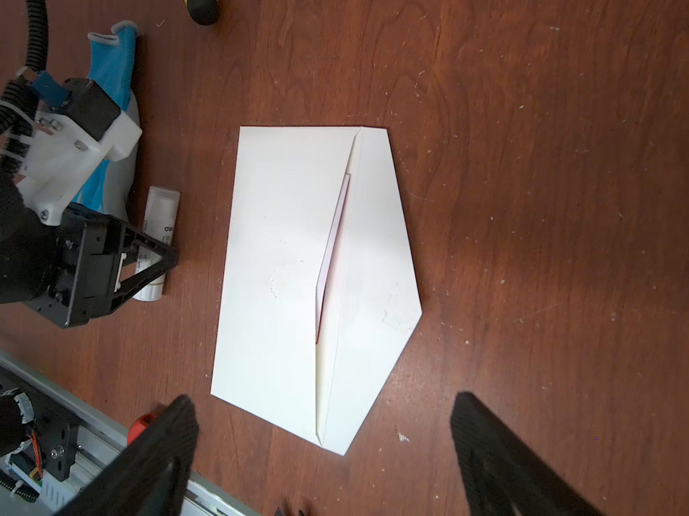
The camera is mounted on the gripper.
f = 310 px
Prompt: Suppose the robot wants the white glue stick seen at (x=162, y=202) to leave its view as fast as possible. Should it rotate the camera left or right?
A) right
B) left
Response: A

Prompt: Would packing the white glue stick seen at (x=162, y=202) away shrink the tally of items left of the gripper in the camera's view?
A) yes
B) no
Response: A

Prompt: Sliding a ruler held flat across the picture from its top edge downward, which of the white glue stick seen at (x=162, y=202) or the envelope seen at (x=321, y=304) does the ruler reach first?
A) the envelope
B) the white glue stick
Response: B

